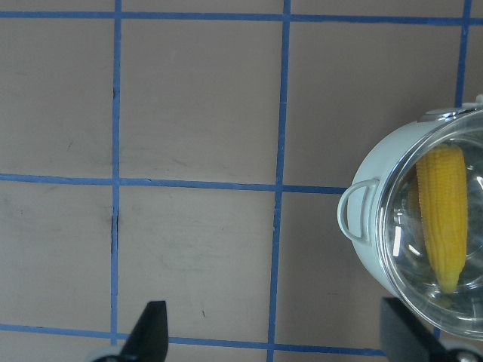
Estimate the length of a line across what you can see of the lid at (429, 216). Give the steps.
True size ≈ 23.0 cm
Opposite edges: (429, 112), (429, 321)
Size in the image = 321 - 112 = 209 px
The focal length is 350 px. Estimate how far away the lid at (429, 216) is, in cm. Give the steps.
Depth = focal length × true size / size in the image = 350 × 23.0 / 209 = 38.5 cm
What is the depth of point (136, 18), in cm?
49.8
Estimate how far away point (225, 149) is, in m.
0.505
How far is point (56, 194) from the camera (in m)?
0.525
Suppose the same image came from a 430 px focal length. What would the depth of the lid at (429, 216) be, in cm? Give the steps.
Depth = focal length × true size / size in the image = 430 × 23.0 / 209 = 47.3 cm
